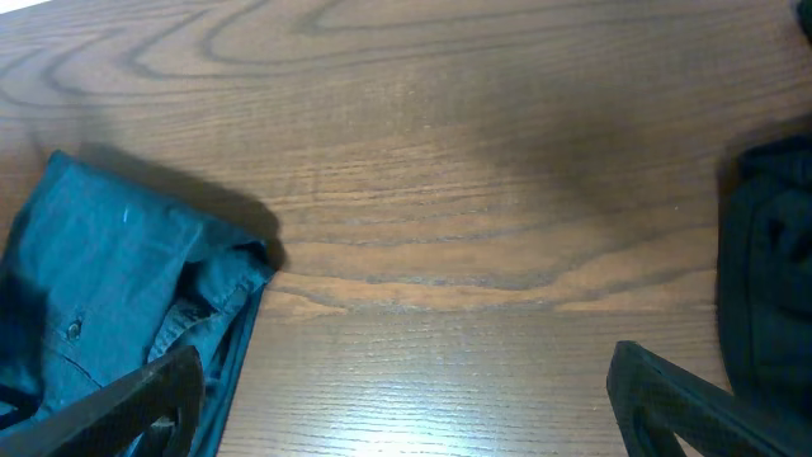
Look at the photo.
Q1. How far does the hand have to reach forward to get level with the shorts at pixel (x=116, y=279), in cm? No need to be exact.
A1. 19 cm along the approach axis.

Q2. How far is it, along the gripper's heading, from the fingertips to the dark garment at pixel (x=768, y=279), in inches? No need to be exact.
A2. Approximately 4 in.

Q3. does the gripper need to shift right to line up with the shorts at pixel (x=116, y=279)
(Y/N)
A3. N

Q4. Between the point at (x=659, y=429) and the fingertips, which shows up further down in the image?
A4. In the image, the point at (x=659, y=429) appears further down.

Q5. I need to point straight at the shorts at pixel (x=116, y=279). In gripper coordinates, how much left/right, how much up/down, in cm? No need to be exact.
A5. Go 22 cm left and 9 cm down.

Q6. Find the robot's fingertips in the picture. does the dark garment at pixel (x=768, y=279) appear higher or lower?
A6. The dark garment at pixel (x=768, y=279) is higher in the picture.

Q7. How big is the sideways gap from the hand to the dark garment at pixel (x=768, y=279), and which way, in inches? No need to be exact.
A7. Close to 8 in right.

